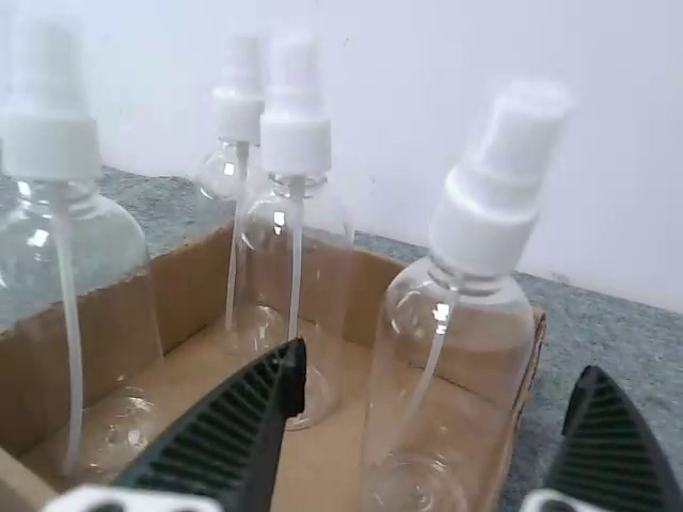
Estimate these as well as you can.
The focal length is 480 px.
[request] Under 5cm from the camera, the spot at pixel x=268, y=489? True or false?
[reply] False.
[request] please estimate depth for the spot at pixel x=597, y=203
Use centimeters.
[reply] 32.1cm.
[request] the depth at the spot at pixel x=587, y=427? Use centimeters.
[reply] 9.3cm.
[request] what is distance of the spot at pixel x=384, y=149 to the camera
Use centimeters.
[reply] 35.7cm.
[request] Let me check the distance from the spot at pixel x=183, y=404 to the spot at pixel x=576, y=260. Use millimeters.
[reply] 274mm.
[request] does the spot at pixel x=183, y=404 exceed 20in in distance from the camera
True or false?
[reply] False.
